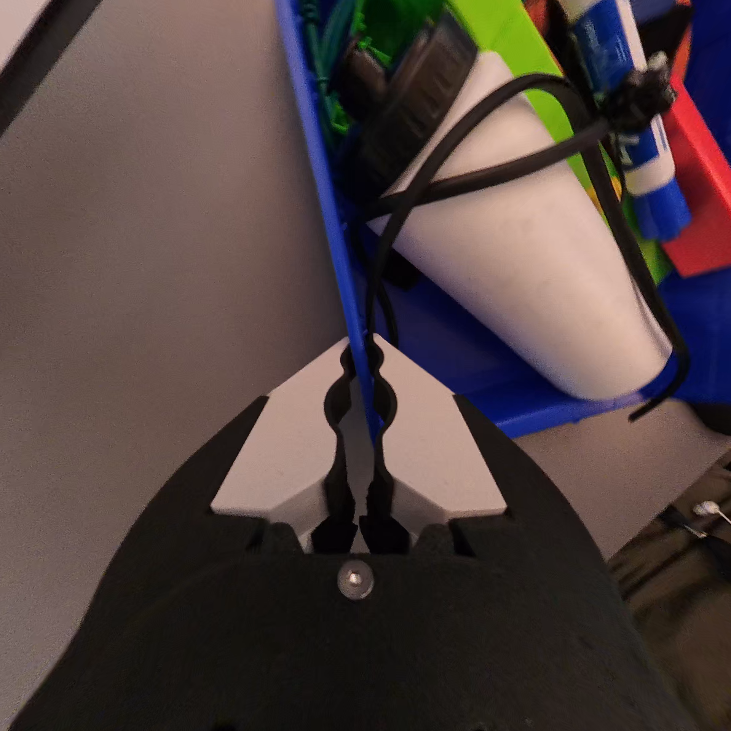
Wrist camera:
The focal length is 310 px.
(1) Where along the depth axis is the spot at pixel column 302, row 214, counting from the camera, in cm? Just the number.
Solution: 19.6
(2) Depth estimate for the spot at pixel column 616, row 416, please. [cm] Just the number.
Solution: 27.9
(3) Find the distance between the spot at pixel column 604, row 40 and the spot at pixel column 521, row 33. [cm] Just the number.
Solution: 3.4
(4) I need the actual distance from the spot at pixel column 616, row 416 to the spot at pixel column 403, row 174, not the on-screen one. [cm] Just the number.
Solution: 29.3
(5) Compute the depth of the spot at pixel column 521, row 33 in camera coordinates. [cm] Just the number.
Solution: 13.0
